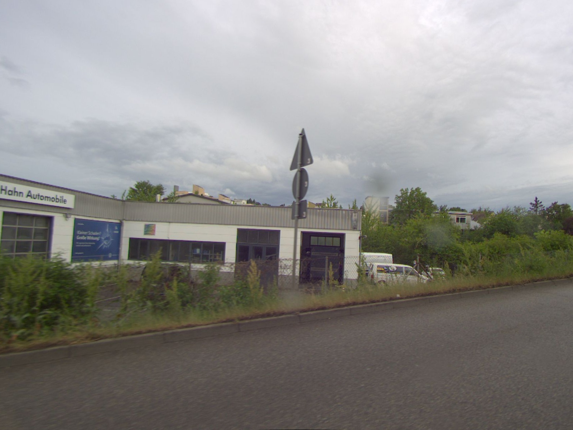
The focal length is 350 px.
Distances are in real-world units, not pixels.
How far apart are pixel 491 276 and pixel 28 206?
2087 centimetres

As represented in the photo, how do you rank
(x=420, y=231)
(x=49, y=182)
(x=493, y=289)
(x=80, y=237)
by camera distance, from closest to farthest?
(x=493, y=289)
(x=49, y=182)
(x=80, y=237)
(x=420, y=231)

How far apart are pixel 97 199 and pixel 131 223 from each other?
3088 millimetres

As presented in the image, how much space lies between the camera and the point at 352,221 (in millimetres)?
24139

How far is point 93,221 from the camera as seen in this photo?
23.6 meters

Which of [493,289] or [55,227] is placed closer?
[493,289]

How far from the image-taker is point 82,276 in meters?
5.80

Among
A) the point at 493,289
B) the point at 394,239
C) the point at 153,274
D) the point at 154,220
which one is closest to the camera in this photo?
the point at 153,274

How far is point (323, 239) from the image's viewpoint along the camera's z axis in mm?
34701

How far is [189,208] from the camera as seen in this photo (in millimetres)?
25680

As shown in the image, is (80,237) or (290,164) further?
(80,237)

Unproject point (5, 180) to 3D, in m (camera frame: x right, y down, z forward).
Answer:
(-13.05, -1.54, 17.05)

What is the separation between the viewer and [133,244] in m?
28.5

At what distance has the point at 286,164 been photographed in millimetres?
6907

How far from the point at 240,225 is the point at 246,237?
37.1 inches

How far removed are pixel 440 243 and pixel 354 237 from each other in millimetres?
20150

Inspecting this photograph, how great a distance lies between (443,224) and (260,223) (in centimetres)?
2677

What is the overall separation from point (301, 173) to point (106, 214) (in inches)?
874

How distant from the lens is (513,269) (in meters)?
10.00

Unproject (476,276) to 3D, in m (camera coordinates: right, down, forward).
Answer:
(4.54, 1.40, 8.23)

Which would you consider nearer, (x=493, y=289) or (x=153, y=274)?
(x=153, y=274)

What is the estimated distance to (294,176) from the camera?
260 inches

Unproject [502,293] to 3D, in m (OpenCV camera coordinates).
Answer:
(4.84, 1.68, 7.68)
